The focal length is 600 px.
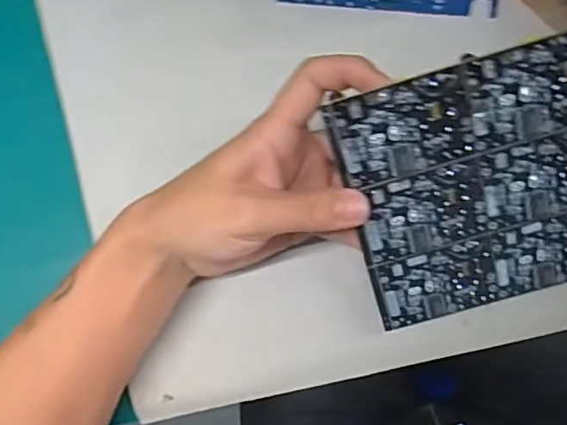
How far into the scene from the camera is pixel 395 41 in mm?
384

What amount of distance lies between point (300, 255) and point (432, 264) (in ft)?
0.290

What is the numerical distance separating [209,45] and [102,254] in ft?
0.499

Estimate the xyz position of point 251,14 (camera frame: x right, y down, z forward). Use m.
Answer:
(-0.020, -0.124, 0.395)

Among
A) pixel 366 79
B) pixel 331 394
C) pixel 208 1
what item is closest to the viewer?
pixel 366 79

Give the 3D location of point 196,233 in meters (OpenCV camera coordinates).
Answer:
(-0.043, 0.011, 0.308)

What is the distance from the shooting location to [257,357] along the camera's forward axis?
0.383 metres

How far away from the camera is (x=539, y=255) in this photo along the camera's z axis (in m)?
0.324

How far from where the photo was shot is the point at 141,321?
34.9 cm

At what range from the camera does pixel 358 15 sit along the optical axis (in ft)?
1.259

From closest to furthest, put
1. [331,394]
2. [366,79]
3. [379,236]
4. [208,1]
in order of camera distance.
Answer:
[366,79] < [379,236] < [208,1] < [331,394]

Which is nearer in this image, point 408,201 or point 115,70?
point 408,201

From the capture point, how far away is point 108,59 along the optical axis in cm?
40.6

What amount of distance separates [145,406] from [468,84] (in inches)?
10.82

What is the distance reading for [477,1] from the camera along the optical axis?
370mm

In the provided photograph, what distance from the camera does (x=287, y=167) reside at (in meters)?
0.317

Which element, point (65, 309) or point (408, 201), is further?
point (65, 309)

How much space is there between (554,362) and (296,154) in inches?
15.07

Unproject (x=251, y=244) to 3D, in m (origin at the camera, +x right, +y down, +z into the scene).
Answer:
(-0.016, 0.016, 0.310)

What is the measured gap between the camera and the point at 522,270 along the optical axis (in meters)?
0.328

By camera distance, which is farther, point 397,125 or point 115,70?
point 115,70

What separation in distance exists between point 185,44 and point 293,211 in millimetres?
162

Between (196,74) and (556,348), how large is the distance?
0.410m
